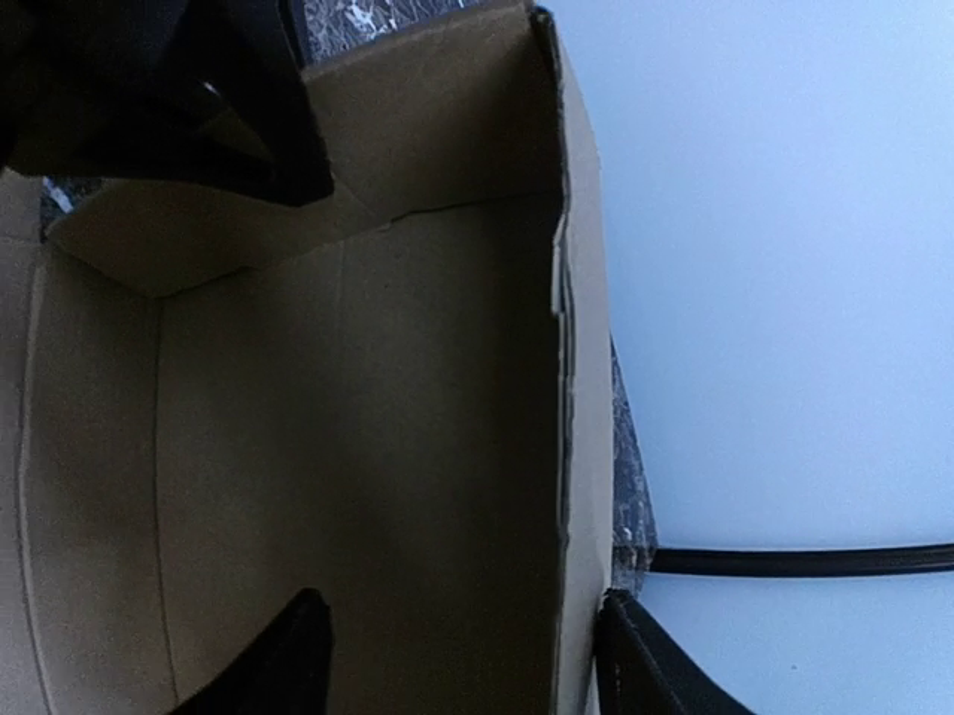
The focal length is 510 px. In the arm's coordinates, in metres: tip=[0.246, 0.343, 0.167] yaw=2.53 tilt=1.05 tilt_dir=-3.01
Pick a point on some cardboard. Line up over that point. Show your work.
Cardboard: pixel (346, 395)
Where the gripper would land: (241, 548)
Error right in the picture ≈ 0.012 m
Error up in the picture ≈ 0.050 m
Picture right, in the arm's axes = (cos(yaw), sin(yaw)) = (cos(2.53), sin(2.53)) = (-0.819, 0.574)
Picture up, in the arm's axes = (-sin(yaw), cos(yaw)) = (-0.574, -0.819)
Move = error right · picture right + error up · picture up = 0.012 · (-0.819, 0.574) + 0.050 · (-0.574, -0.819) = (-0.039, -0.034) m
New position = tip + move = (0.246, 0.343) + (-0.039, -0.034) = (0.207, 0.309) m
Length of the move = √((-0.039)² + (-0.034)²) = 0.052 m
Lined up already (within 0.02 m)? 0.052 ≥ 0.02, so no
